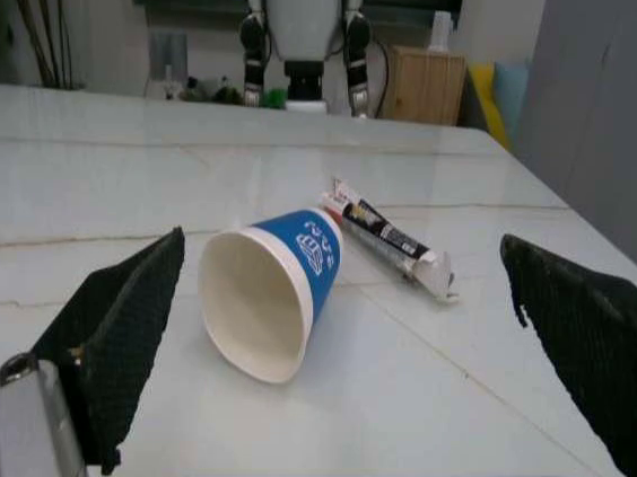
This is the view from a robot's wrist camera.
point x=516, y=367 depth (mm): 297
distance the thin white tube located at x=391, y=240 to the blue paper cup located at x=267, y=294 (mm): 158
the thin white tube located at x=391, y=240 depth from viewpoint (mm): 385
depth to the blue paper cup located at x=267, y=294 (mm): 283
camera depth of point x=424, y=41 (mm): 2298
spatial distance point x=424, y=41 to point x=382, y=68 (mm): 279
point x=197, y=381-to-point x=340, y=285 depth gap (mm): 103
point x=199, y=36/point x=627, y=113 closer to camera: point x=627, y=113
